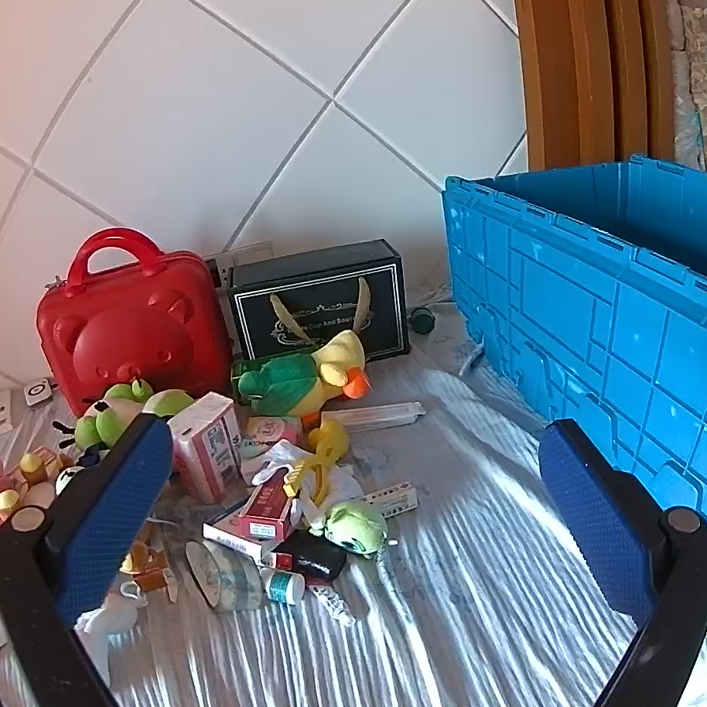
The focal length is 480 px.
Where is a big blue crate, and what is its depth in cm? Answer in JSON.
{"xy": [663, 336], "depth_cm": 30.1}
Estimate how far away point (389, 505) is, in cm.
49.3
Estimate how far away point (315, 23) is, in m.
0.814
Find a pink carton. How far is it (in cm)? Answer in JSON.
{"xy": [206, 444], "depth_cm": 51.4}
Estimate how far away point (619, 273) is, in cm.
35.1
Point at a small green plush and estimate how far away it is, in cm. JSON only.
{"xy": [353, 525], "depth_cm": 42.5}
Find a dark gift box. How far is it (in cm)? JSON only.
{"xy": [319, 301], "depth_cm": 74.9}
